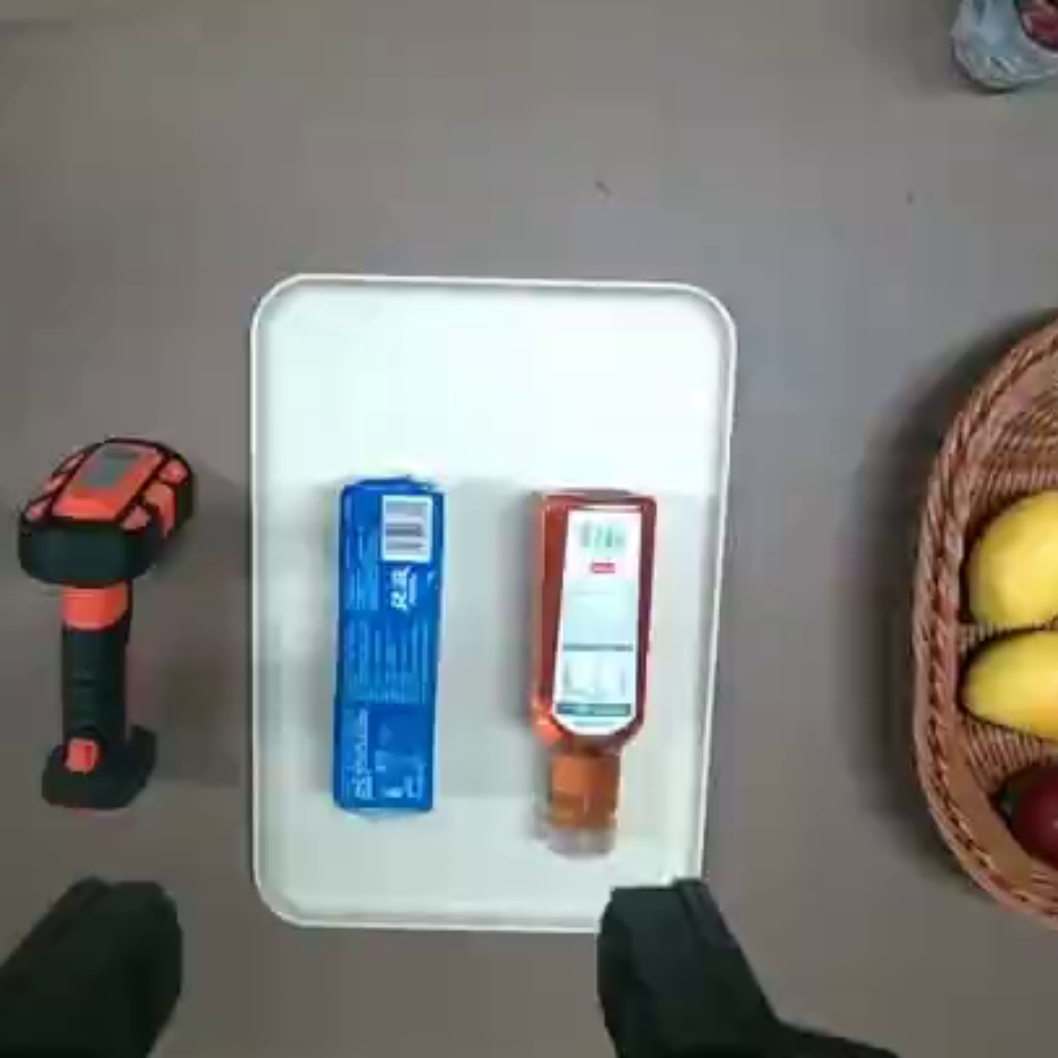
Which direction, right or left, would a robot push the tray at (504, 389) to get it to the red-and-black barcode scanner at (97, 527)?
Left
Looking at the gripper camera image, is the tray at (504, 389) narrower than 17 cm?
No
